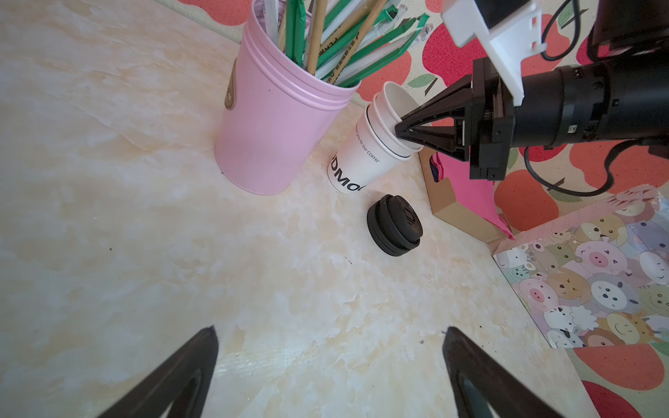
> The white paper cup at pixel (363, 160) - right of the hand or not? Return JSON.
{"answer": true}
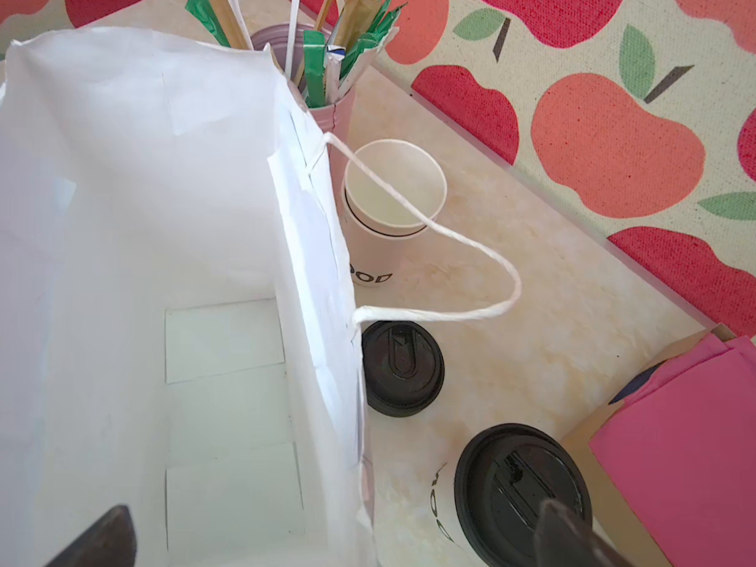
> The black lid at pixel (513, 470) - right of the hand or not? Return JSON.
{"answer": true}
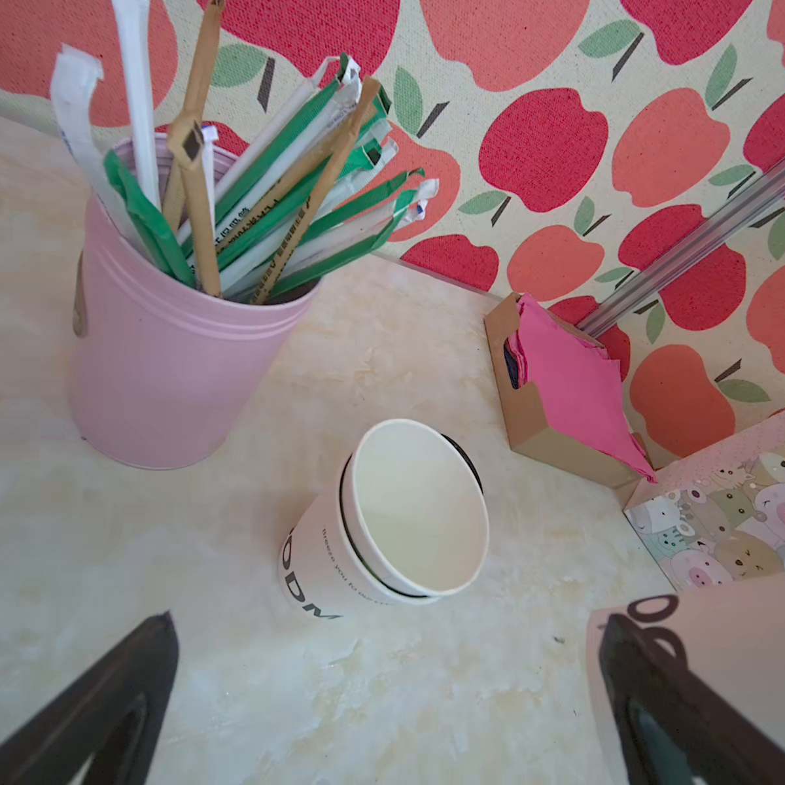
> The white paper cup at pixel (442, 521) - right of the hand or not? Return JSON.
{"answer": true}
